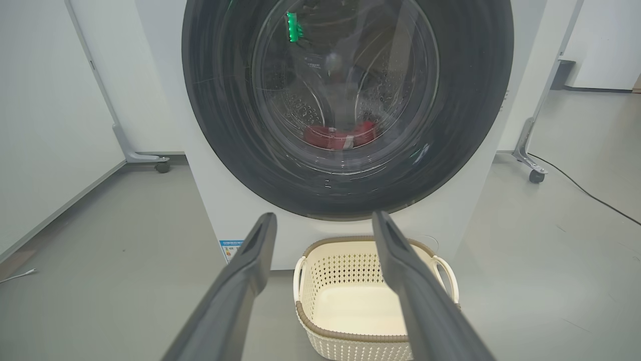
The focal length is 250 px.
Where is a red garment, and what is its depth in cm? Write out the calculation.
Pixel: (323, 137)
Opposite edges: (303, 139), (375, 133)
Apparent size = sqrt((375 - 303)^2 + (139 - 133)^2) = 72 px
Physical size ≈ 14.4 cm
Distance from the camera = focal length * physical size / apparent size = 250 * 14.4 / 72 = 50.0 cm
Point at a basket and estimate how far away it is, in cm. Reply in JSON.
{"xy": [348, 305], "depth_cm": 53.1}
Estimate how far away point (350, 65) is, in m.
0.42
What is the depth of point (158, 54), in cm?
34.7
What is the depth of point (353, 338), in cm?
33.5
